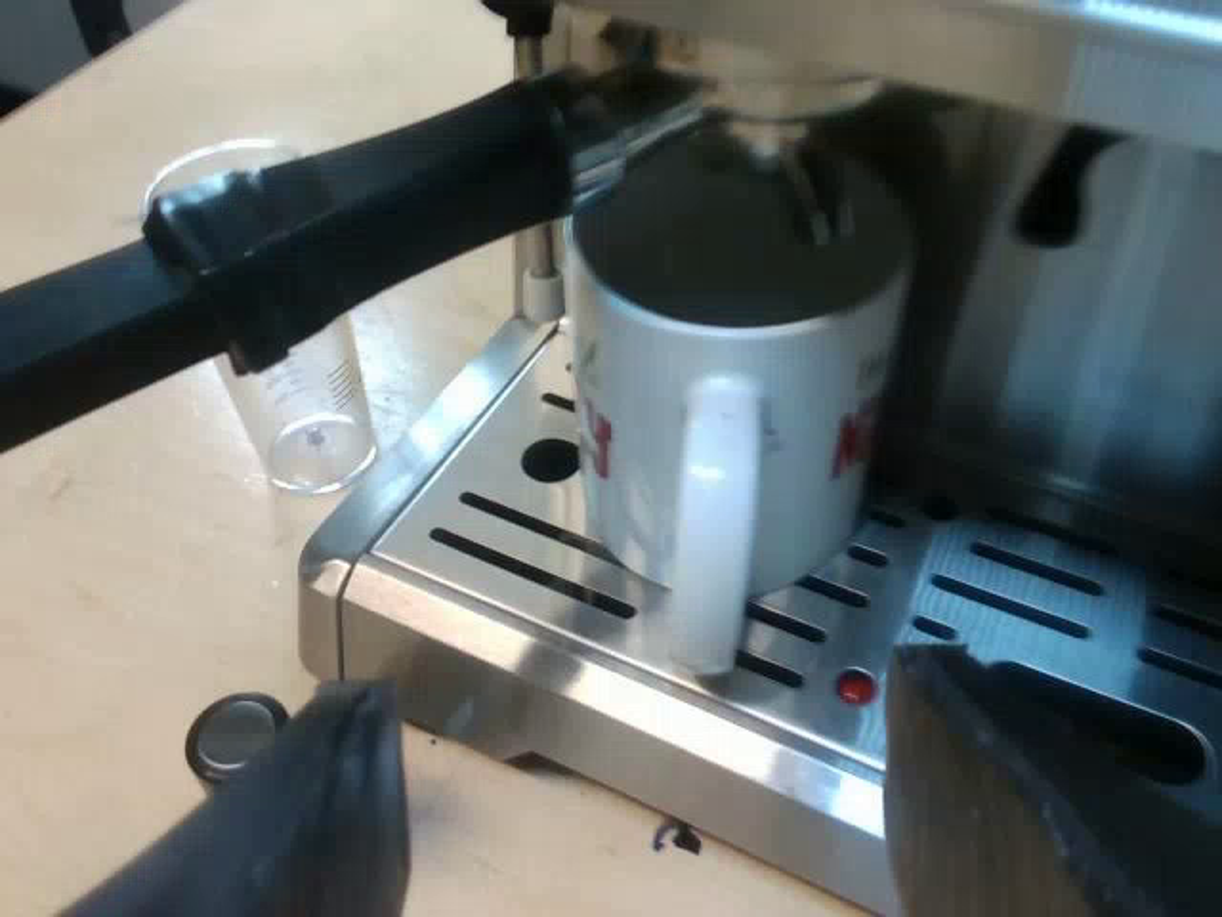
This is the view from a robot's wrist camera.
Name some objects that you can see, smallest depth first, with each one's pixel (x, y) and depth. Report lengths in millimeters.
black portafilter: [314, 824]; 91 mm
black portafilter: [249, 266]; 192 mm
white mug: [728, 392]; 251 mm
black round cap: [230, 730]; 279 mm
silver espresso machine: [1045, 503]; 334 mm
clear measuring glass: [306, 417]; 393 mm

